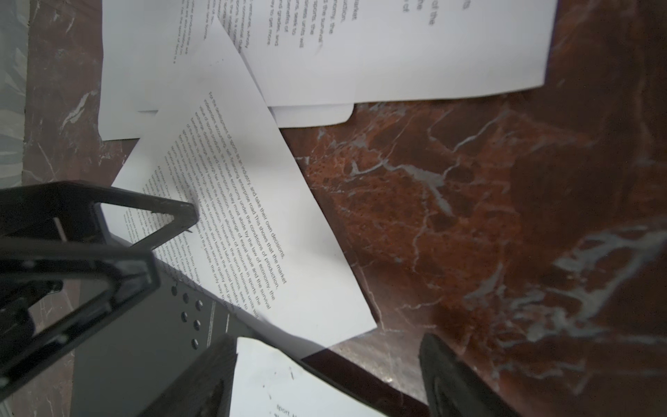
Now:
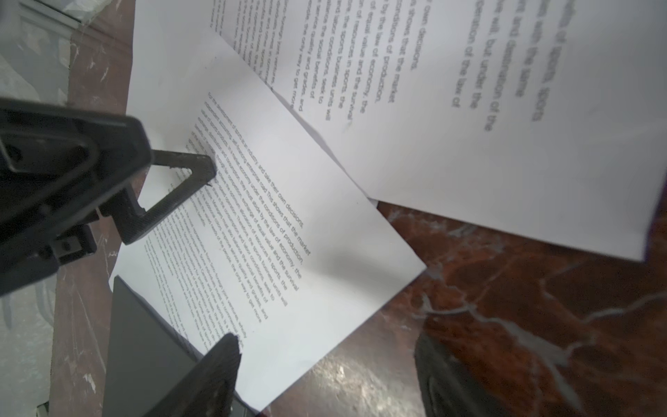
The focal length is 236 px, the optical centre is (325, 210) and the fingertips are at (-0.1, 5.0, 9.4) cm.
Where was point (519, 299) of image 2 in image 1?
[416, 147]
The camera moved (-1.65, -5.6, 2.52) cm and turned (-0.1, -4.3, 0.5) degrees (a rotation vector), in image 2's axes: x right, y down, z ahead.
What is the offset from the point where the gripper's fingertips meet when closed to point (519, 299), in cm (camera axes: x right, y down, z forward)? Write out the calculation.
Same point in image 1: (416, 147)
Lens distortion: small
With the camera's turn undone = (416, 147) rotated by (0.1, 4.3, -0.5) degrees = (436, 144)
Disparity in y = 144 - 299 = -155 px
Pixels from centre = 144 - 210 = -66 px
Depth = (focal length × move down - pixels from centre × move ahead) / disparity = (236 × (-5.6) - (-66) × 2.52) / (-155) = (-1321.6 - (-166.32)) / (-155) = -1155.28 / (-155) = 7.5 cm
Right of the camera ≈ 6.3 cm
Down from the camera ≈ 2.6 cm
From the fingertips = (right, down, depth) - fingertips = (6.3, 2.6, 7.5) - (-0.1, 5.0, 9.4) = (6.4, -2.4, -1.9) cm
Is that point where the fingertips would close? no
